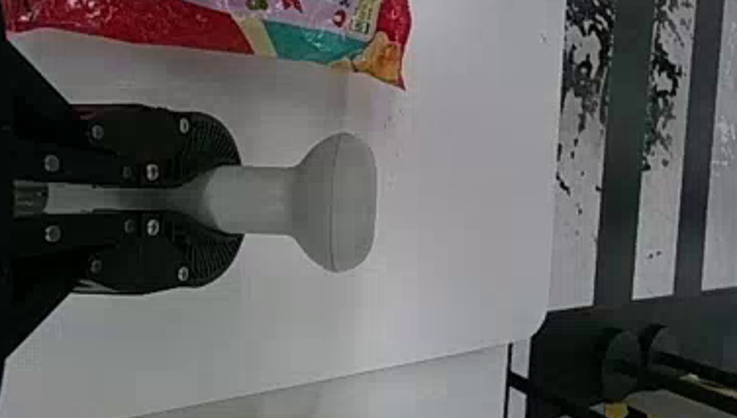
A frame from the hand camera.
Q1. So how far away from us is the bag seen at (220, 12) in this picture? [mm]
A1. 238 mm

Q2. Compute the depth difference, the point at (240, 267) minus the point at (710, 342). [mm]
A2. -2213 mm

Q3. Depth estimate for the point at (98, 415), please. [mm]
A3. 259 mm

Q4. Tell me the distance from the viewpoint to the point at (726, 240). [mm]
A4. 2533 mm

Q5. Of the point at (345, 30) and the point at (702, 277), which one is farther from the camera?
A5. the point at (702, 277)

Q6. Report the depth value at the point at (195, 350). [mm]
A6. 285 mm

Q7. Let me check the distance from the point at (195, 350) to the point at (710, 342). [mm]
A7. 3158 mm

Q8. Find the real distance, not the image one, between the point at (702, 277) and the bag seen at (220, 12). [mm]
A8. 2978 mm

